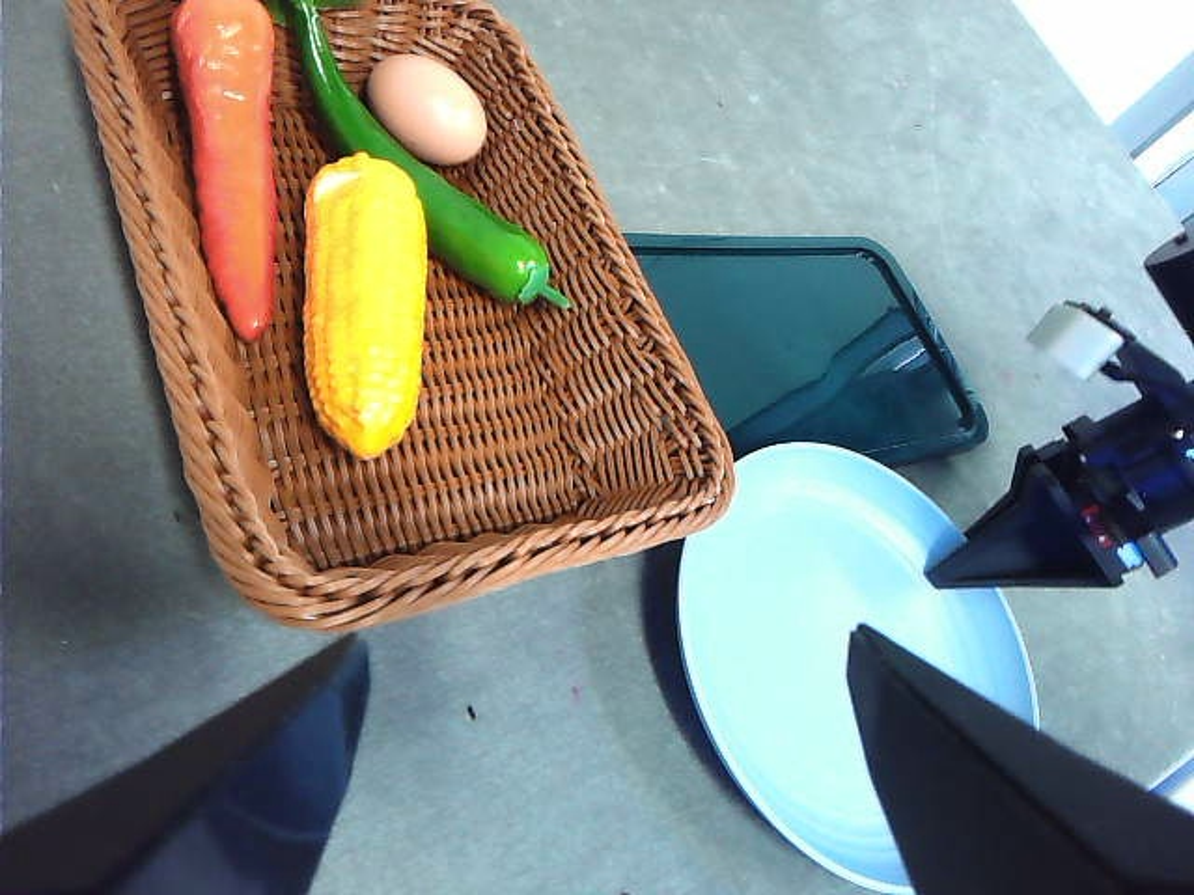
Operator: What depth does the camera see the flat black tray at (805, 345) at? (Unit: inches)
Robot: 20.0 in
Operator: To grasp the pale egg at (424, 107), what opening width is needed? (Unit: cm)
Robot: 4.2 cm
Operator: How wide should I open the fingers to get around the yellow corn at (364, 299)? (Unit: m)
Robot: 0.043 m
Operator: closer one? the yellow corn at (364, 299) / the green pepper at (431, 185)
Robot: the yellow corn
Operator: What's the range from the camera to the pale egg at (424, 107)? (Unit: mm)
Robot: 391 mm
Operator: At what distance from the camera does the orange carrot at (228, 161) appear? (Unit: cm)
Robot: 32.3 cm
